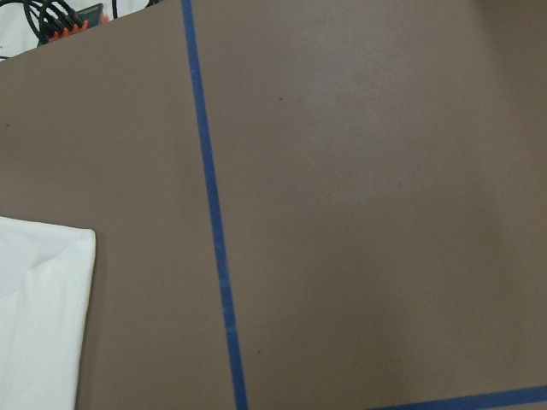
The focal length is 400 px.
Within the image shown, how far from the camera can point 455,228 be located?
0.300m

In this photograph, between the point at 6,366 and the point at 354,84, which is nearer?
the point at 354,84

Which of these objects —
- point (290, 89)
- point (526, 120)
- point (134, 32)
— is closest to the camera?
point (526, 120)

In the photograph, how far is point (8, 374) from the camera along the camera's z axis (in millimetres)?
360

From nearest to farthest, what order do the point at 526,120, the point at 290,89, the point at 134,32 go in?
the point at 526,120, the point at 290,89, the point at 134,32

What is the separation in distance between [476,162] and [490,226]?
0.050 metres

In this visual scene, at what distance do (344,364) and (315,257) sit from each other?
84 mm

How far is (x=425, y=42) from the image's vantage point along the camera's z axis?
329mm

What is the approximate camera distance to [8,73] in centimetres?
42.9

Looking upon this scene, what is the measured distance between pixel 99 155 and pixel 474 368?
369 mm

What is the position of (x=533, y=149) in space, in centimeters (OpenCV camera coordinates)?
(19.5, -4.1, 29.7)

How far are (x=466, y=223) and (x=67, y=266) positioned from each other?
34.8 centimetres

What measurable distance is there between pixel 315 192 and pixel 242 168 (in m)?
0.069

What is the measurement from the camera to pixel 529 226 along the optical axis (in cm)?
28.9

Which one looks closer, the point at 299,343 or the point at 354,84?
the point at 299,343

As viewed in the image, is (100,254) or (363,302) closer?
(363,302)

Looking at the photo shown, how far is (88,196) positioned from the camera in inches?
14.97

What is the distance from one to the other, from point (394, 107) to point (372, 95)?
2.1cm

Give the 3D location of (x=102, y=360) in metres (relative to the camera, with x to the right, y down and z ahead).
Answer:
(-0.152, 0.139, 0.349)

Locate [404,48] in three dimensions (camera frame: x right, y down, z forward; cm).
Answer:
(11.0, -13.1, 33.3)

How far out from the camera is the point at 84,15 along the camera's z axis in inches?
20.13

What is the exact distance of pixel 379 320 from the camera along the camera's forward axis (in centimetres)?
30.2

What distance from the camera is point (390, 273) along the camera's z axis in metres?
0.306
